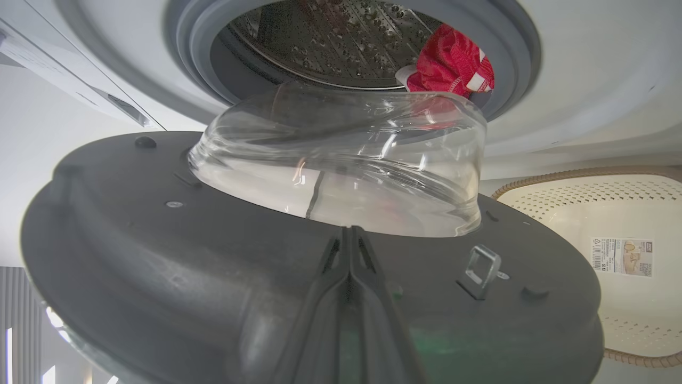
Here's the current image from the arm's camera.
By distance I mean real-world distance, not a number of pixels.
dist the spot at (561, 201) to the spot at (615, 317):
19.8 cm
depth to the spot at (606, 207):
40.8 cm
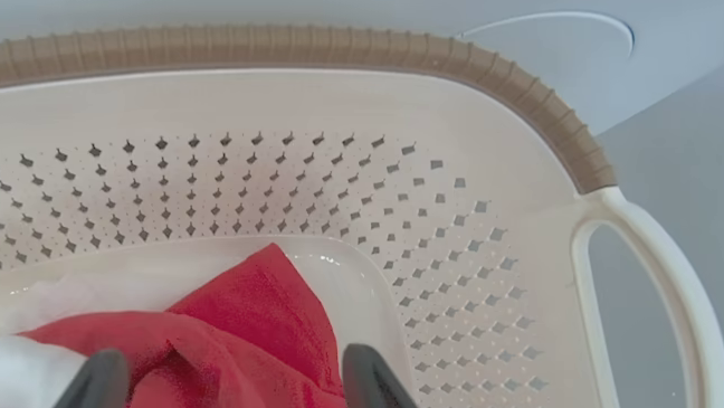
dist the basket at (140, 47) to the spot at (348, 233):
12.9 cm
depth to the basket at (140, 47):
16.6 cm
